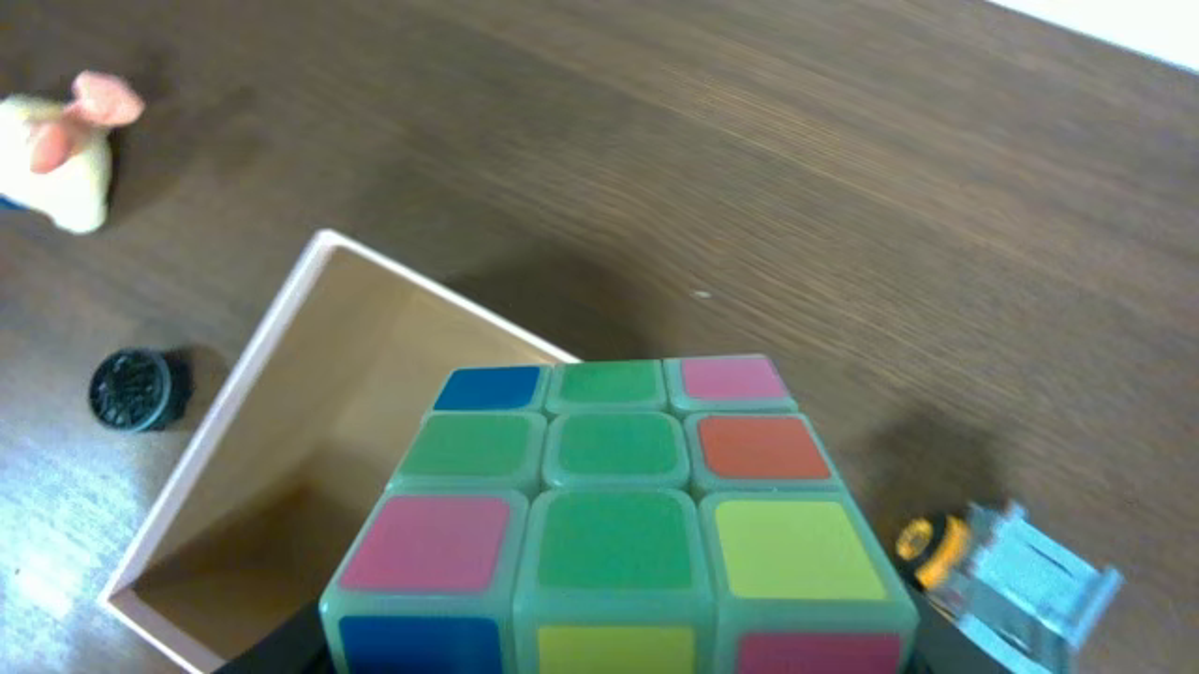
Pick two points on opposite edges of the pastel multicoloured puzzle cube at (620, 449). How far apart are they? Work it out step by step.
Physical size: about 1.9 cm
Edge pixels: (546, 448), (686, 450)
Size in pixels = sqrt((686 - 546)^2 + (450 - 448)^2) = 140 px
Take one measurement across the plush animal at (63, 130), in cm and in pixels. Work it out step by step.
Physical size: about 9.2 cm
Edge pixels: (36, 210), (83, 73)
Size in pixels = sqrt((83 - 36)^2 + (210 - 73)^2) = 145 px
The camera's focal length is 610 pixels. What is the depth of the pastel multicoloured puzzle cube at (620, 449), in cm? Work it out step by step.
Depth = focal length * physical size / size in pixels = 610 * 1.9 / 140 = 8.3 cm
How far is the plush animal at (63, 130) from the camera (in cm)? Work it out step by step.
Depth = focal length * physical size / size in pixels = 610 * 9.2 / 145 = 38.7 cm
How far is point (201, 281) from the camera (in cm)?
39.5
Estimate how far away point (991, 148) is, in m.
0.35
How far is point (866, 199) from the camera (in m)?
0.35
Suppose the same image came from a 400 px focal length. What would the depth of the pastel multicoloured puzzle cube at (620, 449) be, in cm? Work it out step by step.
Depth = focal length * physical size / size in pixels = 400 * 1.9 / 140 = 5.4 cm
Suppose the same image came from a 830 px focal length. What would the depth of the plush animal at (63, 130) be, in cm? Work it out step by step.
Depth = focal length * physical size / size in pixels = 830 * 9.2 / 145 = 52.7 cm
